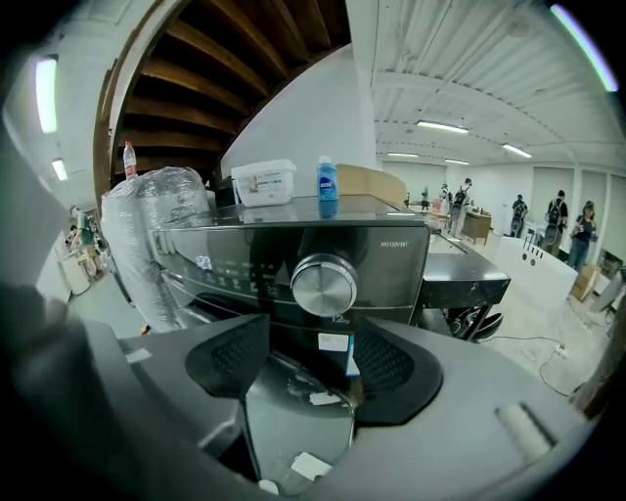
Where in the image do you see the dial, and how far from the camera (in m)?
(324, 285), 0.129 m

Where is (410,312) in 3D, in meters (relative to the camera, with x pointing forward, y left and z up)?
(0.139, -0.108, -0.075)

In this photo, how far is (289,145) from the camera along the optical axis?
4.483 ft

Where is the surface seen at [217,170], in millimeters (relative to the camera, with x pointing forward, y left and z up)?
(1686, 1308, 1017)

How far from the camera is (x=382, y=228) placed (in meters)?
0.121

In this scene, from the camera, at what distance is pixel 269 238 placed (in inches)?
5.72

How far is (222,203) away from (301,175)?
0.831 metres

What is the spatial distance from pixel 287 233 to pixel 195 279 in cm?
19.9

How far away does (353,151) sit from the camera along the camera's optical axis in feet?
4.399

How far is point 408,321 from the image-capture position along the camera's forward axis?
14.2cm

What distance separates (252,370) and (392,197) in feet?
3.056

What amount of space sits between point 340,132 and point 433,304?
1611mm

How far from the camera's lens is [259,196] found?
34.7 centimetres

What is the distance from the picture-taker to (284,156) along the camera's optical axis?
55.94 inches

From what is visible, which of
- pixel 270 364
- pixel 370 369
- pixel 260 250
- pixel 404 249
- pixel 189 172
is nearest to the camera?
pixel 370 369

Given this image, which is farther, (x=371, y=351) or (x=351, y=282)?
(x=351, y=282)

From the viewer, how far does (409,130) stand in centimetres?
286.6

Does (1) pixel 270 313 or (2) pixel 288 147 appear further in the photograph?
(2) pixel 288 147
